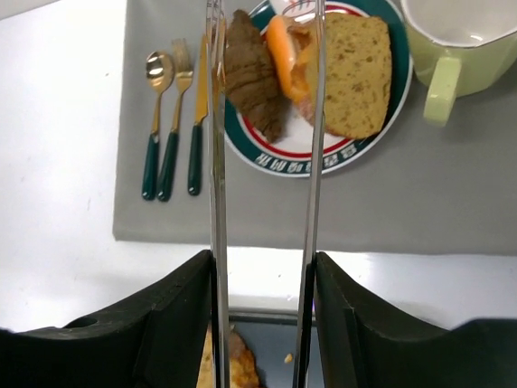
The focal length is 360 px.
[request] Does the width of the brown pastry exceed 10 centimetres?
[1] No [2] Yes
[reply] 1
[request] Checking: how far is the round plate from my camera right now?
[1] 24.6 centimetres [2] 34.9 centimetres [3] 49.5 centimetres [4] 17.3 centimetres
[reply] 2
[request] Nearer to camera: the green cup, or the grey mat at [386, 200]?
[1] the grey mat [2] the green cup
[reply] 2
[request] Let me know the depth of the brown pastry.
[1] 59.9 centimetres [2] 9.6 centimetres [3] 17.7 centimetres [4] 32.5 centimetres
[reply] 4
